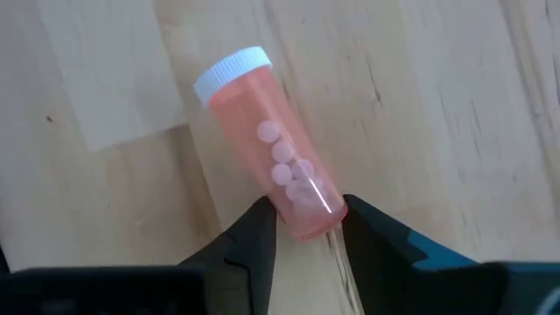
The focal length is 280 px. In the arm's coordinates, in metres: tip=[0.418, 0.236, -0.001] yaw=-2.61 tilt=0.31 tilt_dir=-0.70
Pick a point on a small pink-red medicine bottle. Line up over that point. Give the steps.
Small pink-red medicine bottle: at (238, 88)
Spot straight below the gripper: (313, 206)
Error right in the image: about -0.023 m
Error up in the image: about 0.040 m
Image right, in the arm's axes = (cos(yaw), sin(yaw)) = (cos(-2.61), sin(-2.61)) = (-0.862, -0.507)
Image up, in the arm's axes = (-sin(yaw), cos(yaw)) = (0.507, -0.862)
Move = error right * image right + error up * image up = -0.023 * (-0.862, -0.507) + 0.040 * (0.507, -0.862) = (0.040, -0.023) m
Target = tip + move = (0.418, 0.236) + (0.040, -0.023) = (0.458, 0.213) m
Distance to move = sqrt(0.040^2 + (-0.023)^2) = 0.046 m
Lined up before the move (within 0.02 m)? 0.046 >= 0.02, so no
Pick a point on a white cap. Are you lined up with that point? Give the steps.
White cap: at (249, 58)
Spot straight below the gripper: (313, 206)
Error right in the image: about -0.019 m
Error up in the image: about 0.049 m
Image right, in the arm's axes = (cos(yaw), sin(yaw)) = (cos(-2.61), sin(-2.61)) = (-0.862, -0.507)
Image up, in the arm's axes = (-sin(yaw), cos(yaw)) = (0.507, -0.862)
Move = error right * image right + error up * image up = -0.019 * (-0.862, -0.507) + 0.049 * (0.507, -0.862) = (0.041, -0.033) m
Target = tip + move = (0.418, 0.236) + (0.041, -0.033) = (0.459, 0.203) m
Distance to move = sqrt(0.041^2 + (-0.033)^2) = 0.053 m
Lined up (within 0.02 m)? 0.053 >= 0.02, so no
